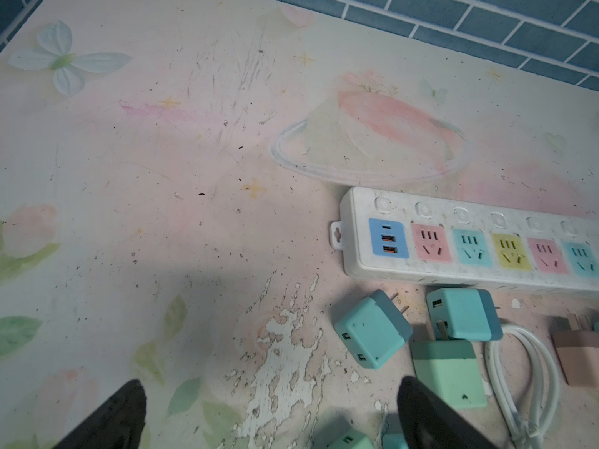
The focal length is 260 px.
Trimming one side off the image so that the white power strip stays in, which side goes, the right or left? left
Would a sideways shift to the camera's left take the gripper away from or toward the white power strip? away from
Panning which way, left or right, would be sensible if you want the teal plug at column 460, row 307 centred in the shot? right
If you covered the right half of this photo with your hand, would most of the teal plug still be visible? no
